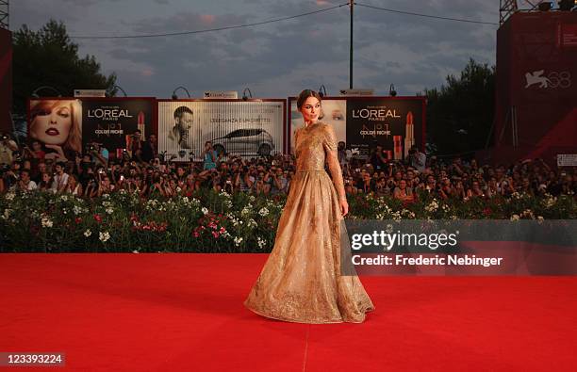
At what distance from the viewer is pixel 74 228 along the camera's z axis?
1007cm

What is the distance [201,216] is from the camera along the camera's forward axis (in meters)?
10.5

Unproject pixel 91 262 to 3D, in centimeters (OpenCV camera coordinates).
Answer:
(-266, 103, 880)

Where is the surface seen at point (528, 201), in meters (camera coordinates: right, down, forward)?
(3.90, 0.25, 10.55)

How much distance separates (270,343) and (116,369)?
1.13 m

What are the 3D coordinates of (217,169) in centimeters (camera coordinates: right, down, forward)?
(-184, -44, 1678)

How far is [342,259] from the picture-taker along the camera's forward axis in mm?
5383

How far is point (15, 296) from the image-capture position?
6.18m

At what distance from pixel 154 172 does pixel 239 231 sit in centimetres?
516

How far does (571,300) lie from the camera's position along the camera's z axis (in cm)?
631

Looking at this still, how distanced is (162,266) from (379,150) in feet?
36.6

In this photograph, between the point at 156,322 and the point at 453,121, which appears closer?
the point at 156,322

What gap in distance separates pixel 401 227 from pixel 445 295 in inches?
141

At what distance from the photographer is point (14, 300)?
5.95 meters

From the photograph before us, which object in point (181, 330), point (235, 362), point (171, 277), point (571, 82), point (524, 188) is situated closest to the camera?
point (235, 362)

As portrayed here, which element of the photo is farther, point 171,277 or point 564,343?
point 171,277

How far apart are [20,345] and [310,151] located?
267cm

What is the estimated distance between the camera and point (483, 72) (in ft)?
148

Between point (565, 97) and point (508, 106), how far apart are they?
1962 millimetres

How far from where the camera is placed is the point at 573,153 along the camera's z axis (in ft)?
69.8

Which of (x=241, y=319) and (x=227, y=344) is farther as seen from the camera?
(x=241, y=319)

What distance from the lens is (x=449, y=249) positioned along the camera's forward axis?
9492mm

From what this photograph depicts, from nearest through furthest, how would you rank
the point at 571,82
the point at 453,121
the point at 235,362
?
the point at 235,362, the point at 571,82, the point at 453,121
